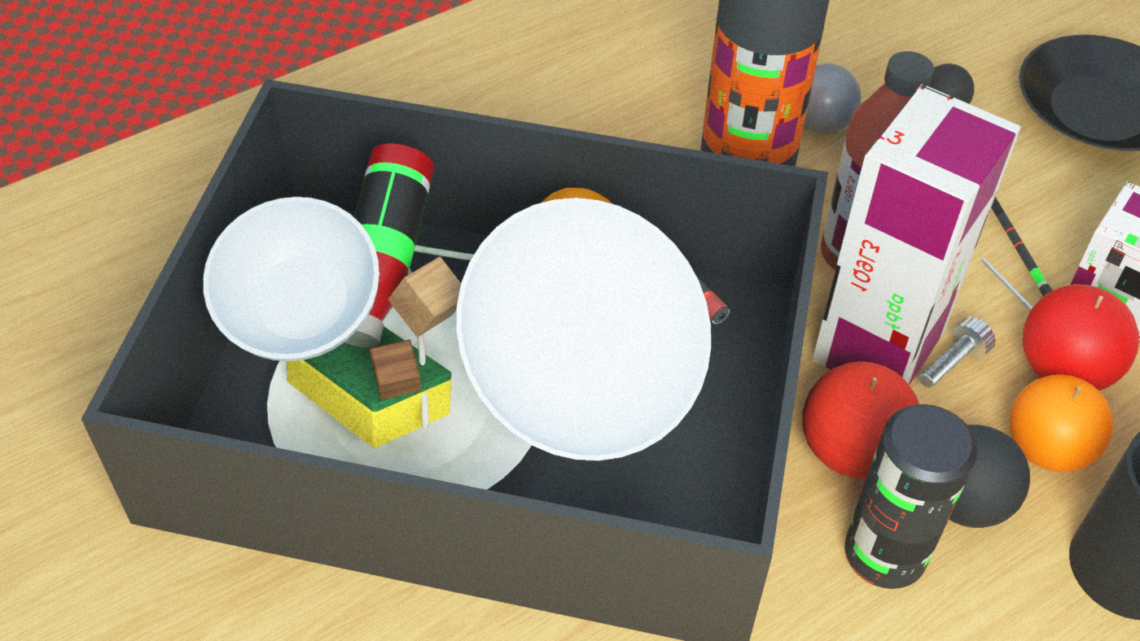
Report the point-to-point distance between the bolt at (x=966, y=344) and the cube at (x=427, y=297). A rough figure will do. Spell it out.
Thirty-eight centimetres.
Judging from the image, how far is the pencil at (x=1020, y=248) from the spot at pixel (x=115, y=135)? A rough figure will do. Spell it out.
One hundred forty-seven centimetres.
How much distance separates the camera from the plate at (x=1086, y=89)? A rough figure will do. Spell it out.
One hundred fourteen centimetres.
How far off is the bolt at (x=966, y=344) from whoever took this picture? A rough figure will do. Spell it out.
Ninety-five centimetres.
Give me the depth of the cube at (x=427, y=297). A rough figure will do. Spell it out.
Eighty-six centimetres.
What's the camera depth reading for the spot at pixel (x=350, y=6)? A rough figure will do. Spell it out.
Two hundred twenty-five centimetres.
